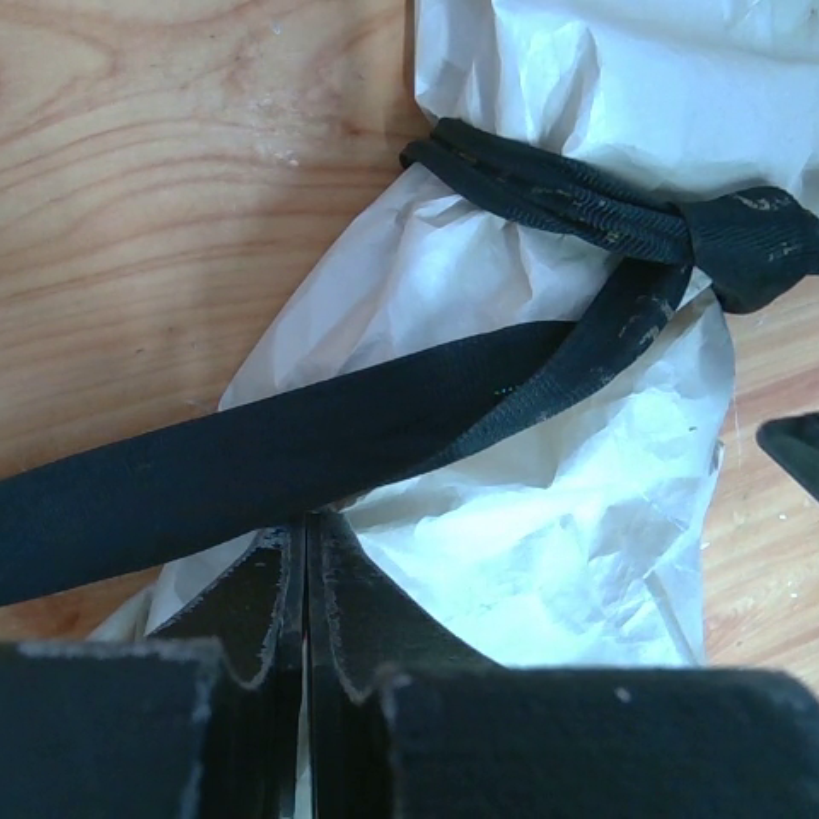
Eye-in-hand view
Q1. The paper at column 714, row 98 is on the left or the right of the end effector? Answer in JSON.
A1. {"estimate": "right"}

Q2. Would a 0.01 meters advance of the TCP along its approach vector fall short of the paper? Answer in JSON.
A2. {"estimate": true}

